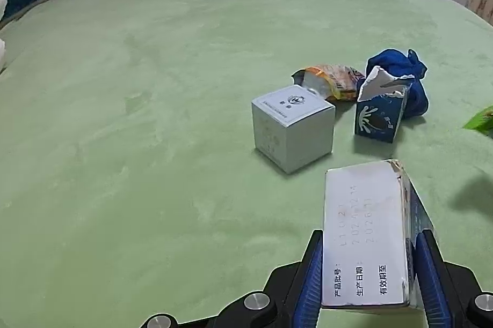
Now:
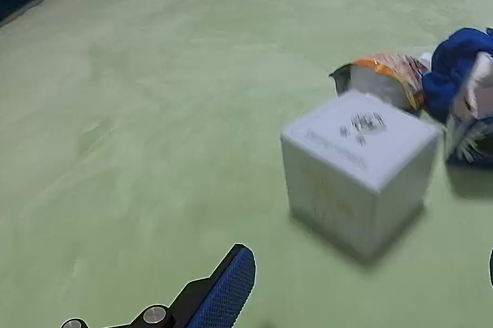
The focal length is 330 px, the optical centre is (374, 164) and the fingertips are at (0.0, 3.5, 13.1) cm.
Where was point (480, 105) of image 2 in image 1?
[363, 94]
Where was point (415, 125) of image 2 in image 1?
[321, 102]
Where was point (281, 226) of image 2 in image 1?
[247, 154]
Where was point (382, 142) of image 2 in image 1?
[298, 108]
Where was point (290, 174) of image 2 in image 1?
[255, 127]
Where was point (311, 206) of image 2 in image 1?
[264, 143]
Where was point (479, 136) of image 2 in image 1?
[366, 114]
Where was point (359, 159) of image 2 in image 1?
[283, 114]
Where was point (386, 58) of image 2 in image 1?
[328, 67]
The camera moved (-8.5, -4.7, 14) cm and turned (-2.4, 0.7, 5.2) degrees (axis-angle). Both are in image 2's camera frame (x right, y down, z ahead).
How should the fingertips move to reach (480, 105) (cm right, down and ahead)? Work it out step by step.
Same point in image 1: (363, 94)
Lens distortion: small
Corrected for the turn = (363, 94) rotated by (2.4, -0.7, -5.2) degrees = (352, 81)
Disparity in x = 352 - 480 = -128 px
Pixels from centre = 352 - 374 = -22 px
Depth = (focal length * move right - pixels from centre * move ahead) / disparity = (330 * (-8.5) - (-22) * 14) / (-128) = (-2805 - (-308)) / (-128) = -2497 / (-128) = 19.5 cm
Right of the camera ≈ 6.5 cm
Down from the camera ≈ -3.7 cm
Offset = (right, down, depth) - fingertips = (6.5, -3.7, 19.5) - (0.0, 3.5, 13.1) = (6.5, -7.2, 6.4) cm
Would closing now pinch that exact spot? no
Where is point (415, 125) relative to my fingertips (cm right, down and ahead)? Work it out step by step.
Same point in image 1: (321, 102)
Lens distortion: small
Corrected for the turn = (321, 102) rotated by (2.4, -0.7, -5.2) degrees = (310, 93)
Disparity in x = 310 - 415 = -105 px
Pixels from centre = 310 - 374 = -64 px
Depth = (focal length * move right - pixels from centre * move ahead) / disparity = (330 * (-8.5) - (-64) * 14) / (-105) = (-2805 - (-896)) / (-105) = -1909 / (-105) = 18.2 cm
Right of the camera = (x - centre x) * depth / focal length = (415 - 374) * 18.2 / 330 = 2.3 cm
Down from the camera = (y - centre y) * depth / focal length = (125 - 164) * 18.2 / 330 = -2.2 cm
Offset = (right, down, depth) - fingertips = (2.3, -2.2, 18.2) - (0.0, 3.5, 13.1) = (2.3, -5.7, 5.1) cm
Would closing now pinch that exact spot? no
